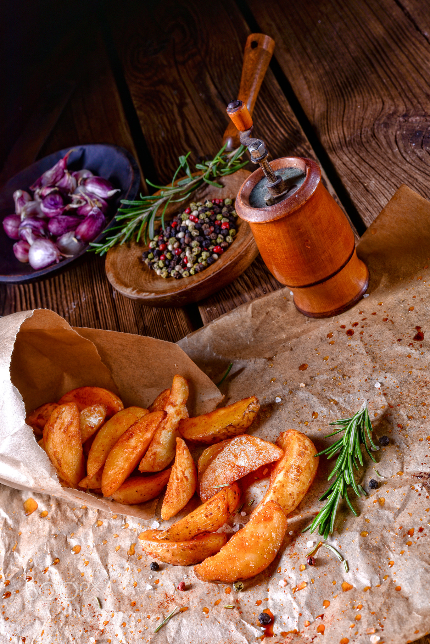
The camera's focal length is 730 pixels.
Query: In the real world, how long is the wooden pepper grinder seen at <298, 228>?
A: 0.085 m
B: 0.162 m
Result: B: 0.162 m
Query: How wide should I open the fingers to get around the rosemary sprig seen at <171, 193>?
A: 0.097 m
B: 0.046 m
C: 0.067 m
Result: B: 0.046 m
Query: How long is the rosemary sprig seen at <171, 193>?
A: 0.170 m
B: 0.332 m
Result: A: 0.170 m
